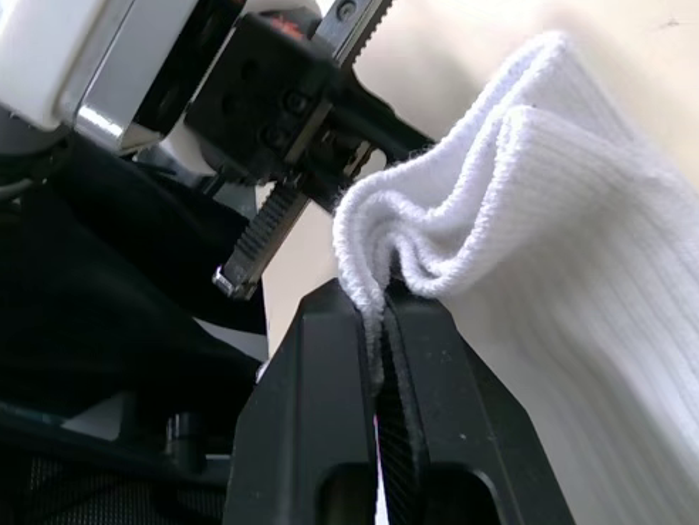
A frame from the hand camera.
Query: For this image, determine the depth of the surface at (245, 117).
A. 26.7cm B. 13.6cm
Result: B
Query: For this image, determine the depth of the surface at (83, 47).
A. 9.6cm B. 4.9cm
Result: A
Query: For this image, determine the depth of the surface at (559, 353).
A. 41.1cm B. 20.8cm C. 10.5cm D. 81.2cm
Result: C
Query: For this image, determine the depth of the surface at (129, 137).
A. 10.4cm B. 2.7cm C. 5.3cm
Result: A
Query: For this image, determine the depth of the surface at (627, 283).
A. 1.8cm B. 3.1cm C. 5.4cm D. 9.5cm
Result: D
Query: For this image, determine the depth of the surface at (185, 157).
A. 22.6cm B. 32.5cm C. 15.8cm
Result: C
